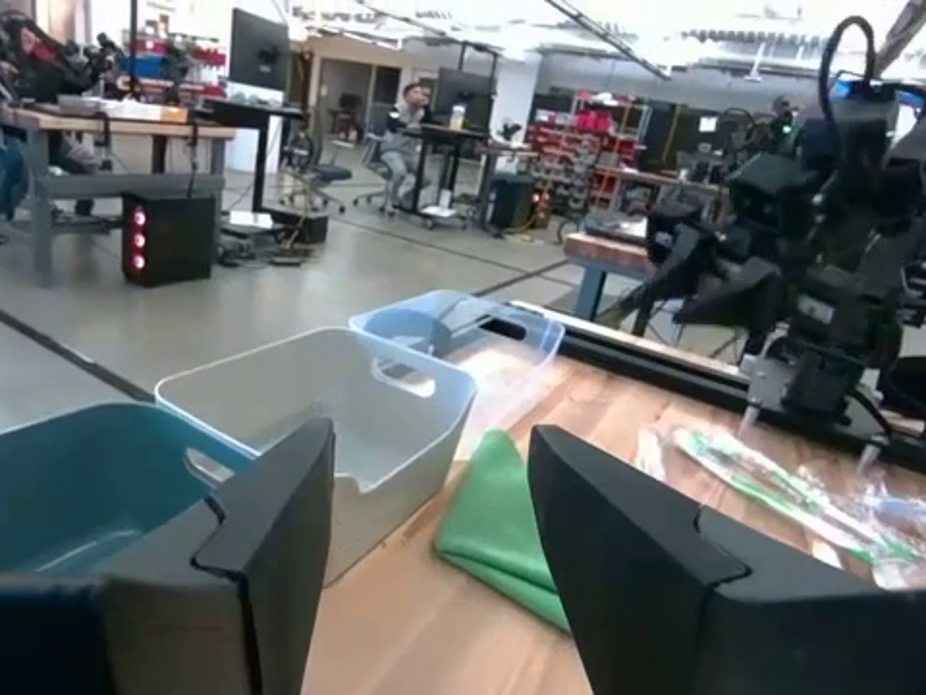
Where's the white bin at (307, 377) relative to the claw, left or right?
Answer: left
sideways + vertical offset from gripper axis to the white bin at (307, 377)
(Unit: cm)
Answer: left by 6.7, then down by 13.2
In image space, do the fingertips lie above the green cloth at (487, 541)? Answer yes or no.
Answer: yes
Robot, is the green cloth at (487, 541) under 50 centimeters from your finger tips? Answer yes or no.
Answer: yes
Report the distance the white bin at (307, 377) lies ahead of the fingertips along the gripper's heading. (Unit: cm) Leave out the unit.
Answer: 36.1
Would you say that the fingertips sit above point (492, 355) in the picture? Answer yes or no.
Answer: no
